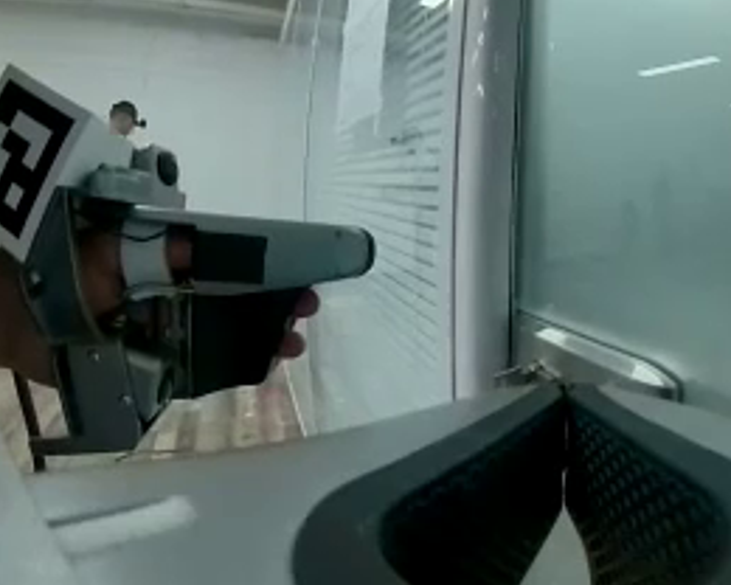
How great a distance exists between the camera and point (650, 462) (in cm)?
7.1

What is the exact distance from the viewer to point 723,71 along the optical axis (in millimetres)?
120

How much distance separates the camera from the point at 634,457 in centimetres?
7.6

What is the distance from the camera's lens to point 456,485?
0.276ft

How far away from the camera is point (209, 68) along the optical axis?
413.8 centimetres

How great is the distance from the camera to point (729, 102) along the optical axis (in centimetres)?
12.1

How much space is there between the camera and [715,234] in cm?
14.3

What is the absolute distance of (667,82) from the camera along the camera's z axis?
5.98 inches
